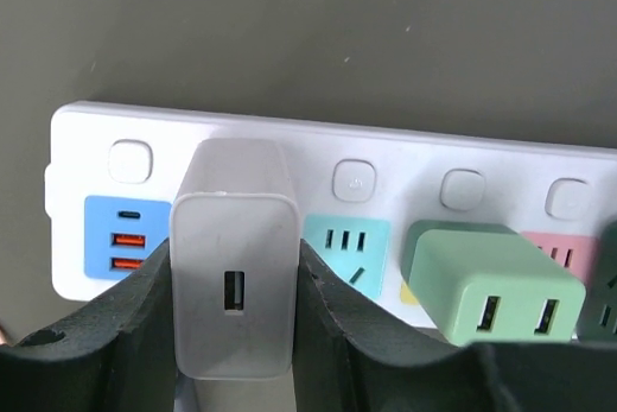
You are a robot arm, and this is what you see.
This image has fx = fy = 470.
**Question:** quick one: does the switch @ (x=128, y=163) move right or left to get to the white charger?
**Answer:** Right.

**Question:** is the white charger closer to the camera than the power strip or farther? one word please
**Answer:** Closer.

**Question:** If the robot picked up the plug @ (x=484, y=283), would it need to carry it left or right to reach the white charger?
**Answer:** Left.

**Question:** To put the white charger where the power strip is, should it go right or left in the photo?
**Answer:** Right.

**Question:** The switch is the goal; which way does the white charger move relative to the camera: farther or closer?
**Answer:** Farther.

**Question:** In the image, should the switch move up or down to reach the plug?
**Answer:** Down.

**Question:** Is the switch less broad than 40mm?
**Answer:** Yep.

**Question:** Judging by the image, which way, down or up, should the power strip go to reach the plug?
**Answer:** Down.

